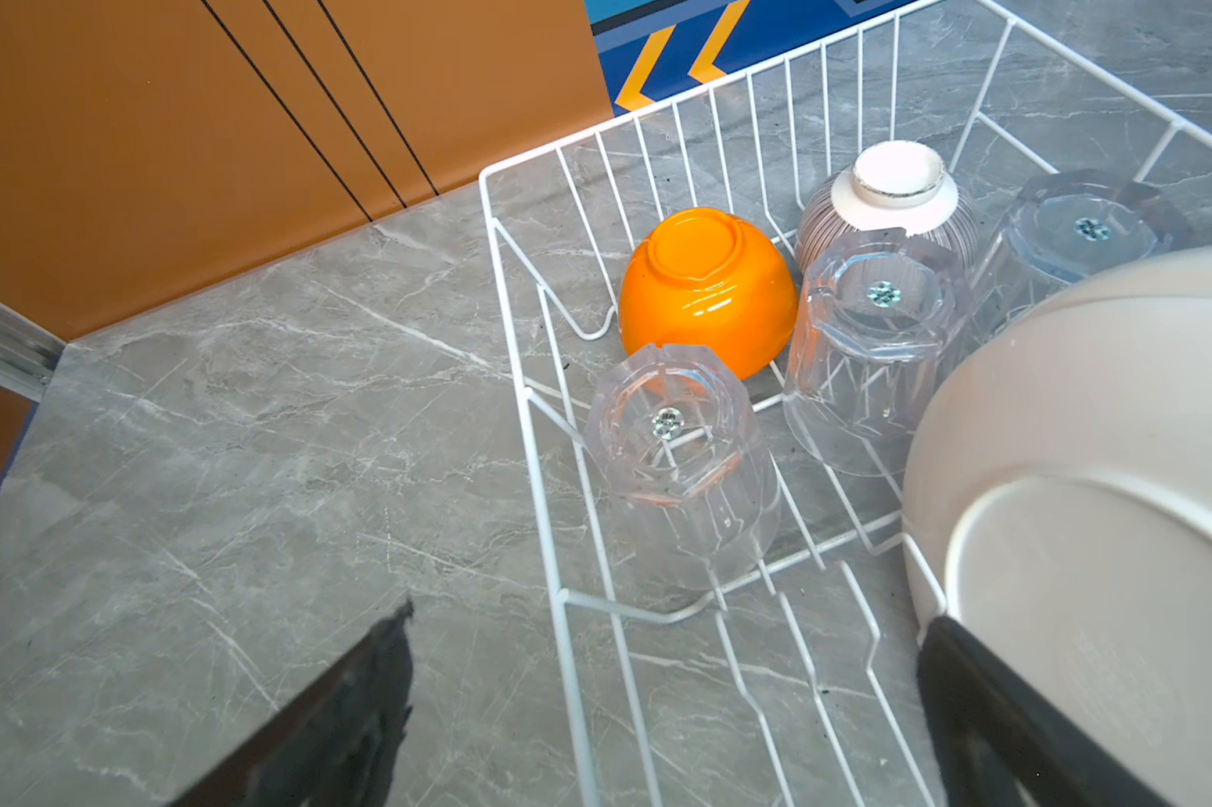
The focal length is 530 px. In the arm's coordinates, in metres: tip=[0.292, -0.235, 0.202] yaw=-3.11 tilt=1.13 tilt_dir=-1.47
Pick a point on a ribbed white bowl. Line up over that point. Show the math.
Ribbed white bowl: pixel (894, 198)
Where the gripper would land: (724, 732)
Gap right in the picture: about 0.119 m
Gap up in the picture: about 0.229 m
Picture right, in the arm's axes = (cos(yaw), sin(yaw)) = (cos(-3.11), sin(-3.11)) = (-1.000, -0.032)
Picture up, in the arm's axes = (-sin(yaw), cos(yaw)) = (0.032, -1.000)
Move = gap right * picture right + gap up * picture up = 0.119 * (-1.000, -0.032) + 0.229 * (0.032, -1.000) = (-0.112, -0.233) m
New position = tip + move = (0.292, -0.235) + (-0.112, -0.233) = (0.180, -0.468) m
Distance to move = sqrt((-0.112)^2 + (-0.233)^2) = 0.259 m
Already lined up (within 0.02 m)? 0.259 >= 0.02, so no
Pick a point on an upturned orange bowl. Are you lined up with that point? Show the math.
Upturned orange bowl: pixel (708, 295)
Where the gripper would land: (724, 732)
Gap right in the picture: about 0.009 m, ignoring height (the point only appears left of the landing spot because of the viewpoint)
Gap up in the picture: about 0.183 m
Picture right, in the arm's axes = (cos(yaw), sin(yaw)) = (cos(-3.11), sin(-3.11)) = (-1.000, -0.032)
Picture up, in the arm's axes = (-sin(yaw), cos(yaw)) = (0.032, -1.000)
Move = gap right * picture right + gap up * picture up = 0.009 * (-1.000, -0.032) + 0.183 * (0.032, -1.000) = (-0.003, -0.183) m
New position = tip + move = (0.292, -0.235) + (-0.003, -0.183) = (0.289, -0.418) m
Distance to move = sqrt((-0.003)^2 + (-0.183)^2) = 0.183 m
Lined up (within 0.02 m)? 0.183 >= 0.02, so no
